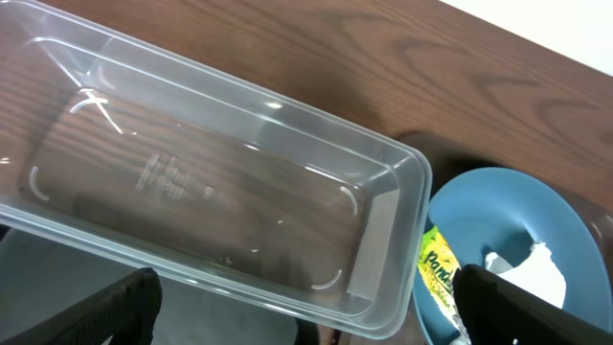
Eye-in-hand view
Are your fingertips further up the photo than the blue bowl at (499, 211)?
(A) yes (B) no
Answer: B
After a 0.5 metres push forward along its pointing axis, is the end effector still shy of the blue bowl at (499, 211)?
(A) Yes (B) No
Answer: B
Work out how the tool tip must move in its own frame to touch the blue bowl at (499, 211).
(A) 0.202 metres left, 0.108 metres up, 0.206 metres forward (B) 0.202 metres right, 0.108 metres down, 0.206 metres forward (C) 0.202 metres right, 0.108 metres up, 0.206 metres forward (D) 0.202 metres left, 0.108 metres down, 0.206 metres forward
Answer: B
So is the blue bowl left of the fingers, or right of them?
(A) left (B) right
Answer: B
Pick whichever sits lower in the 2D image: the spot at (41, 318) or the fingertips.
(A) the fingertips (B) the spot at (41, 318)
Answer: B
